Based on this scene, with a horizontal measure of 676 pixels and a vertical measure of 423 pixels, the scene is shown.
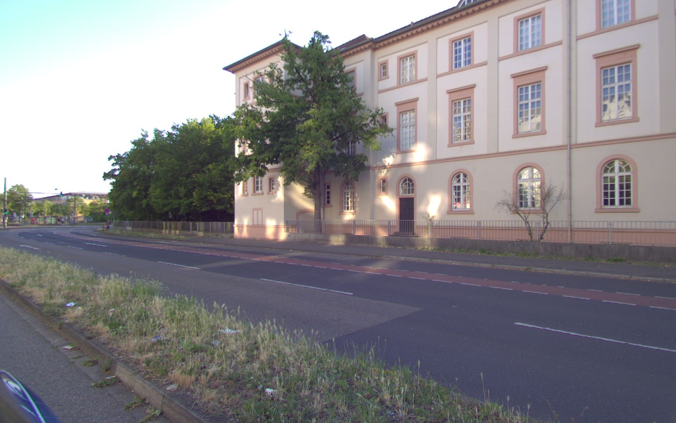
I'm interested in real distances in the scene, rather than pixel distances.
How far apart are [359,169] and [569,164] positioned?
1094 cm

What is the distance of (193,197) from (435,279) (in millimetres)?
26707

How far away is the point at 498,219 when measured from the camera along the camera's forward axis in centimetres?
2002

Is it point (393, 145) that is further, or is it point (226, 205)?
point (226, 205)

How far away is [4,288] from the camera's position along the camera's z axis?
302 inches

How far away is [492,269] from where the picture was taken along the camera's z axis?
492 inches

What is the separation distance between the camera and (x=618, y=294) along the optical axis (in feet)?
26.1

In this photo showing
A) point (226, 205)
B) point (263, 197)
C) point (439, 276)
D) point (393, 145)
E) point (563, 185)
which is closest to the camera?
point (439, 276)

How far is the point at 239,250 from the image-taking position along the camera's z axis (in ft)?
67.7

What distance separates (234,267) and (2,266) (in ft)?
20.4

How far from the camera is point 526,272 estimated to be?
11.8 m

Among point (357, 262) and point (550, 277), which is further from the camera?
point (357, 262)

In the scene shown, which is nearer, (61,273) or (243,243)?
(61,273)

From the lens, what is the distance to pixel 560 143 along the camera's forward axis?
60.0 ft

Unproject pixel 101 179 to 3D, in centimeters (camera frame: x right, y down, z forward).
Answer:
(-2783, -361, 4442)

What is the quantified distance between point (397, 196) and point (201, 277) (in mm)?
16217

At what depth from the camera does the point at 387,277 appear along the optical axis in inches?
403

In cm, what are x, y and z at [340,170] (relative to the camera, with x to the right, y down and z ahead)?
(14, -235, 2262)

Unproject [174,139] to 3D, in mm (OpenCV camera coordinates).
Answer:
(-14949, -6382, 34656)

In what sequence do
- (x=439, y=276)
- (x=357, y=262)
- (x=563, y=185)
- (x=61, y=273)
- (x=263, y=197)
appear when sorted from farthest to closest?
1. (x=263, y=197)
2. (x=563, y=185)
3. (x=357, y=262)
4. (x=439, y=276)
5. (x=61, y=273)

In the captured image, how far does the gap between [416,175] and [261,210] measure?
36.0 ft

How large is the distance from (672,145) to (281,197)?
1986 centimetres

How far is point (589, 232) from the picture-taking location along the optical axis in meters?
17.3
